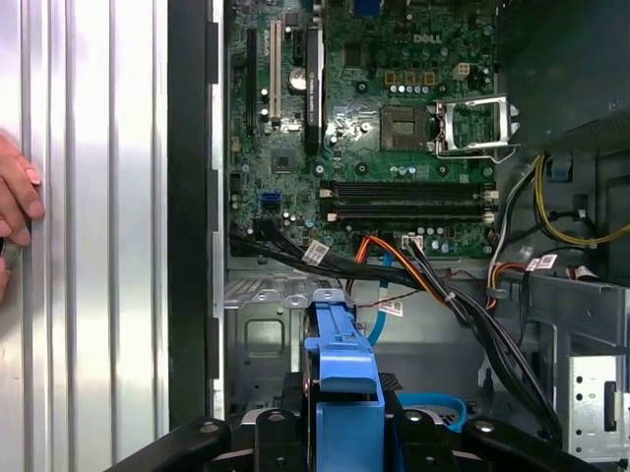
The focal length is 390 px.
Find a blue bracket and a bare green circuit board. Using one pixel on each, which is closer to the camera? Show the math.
Blue bracket: pixel (350, 427), depth ≈ 12.0 cm
Bare green circuit board: pixel (392, 61), depth ≈ 35.7 cm
Compare the depths: 12.0 < 35.7
Answer: blue bracket
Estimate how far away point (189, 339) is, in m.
0.195
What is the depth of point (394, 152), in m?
0.358
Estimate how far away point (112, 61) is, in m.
0.365
